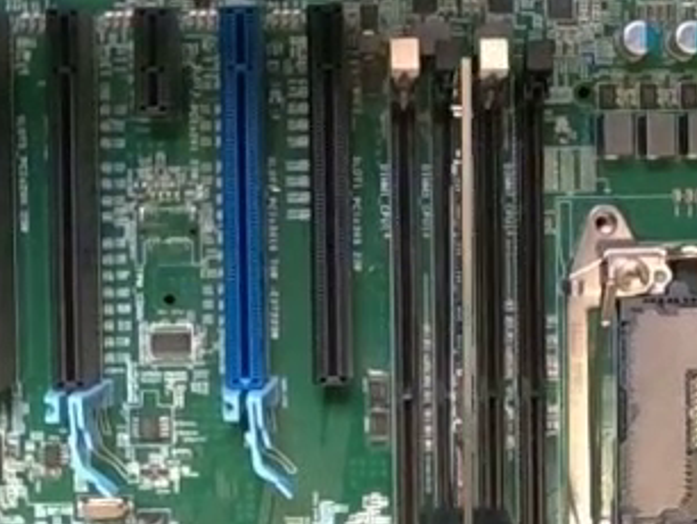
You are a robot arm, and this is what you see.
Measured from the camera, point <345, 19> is 0.217 m away.
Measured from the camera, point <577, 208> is 0.219 m away.
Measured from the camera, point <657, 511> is 0.222 m away.
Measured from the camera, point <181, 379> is 0.224 m away.
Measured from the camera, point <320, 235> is 0.211 m away.
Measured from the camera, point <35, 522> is 0.228 m away.
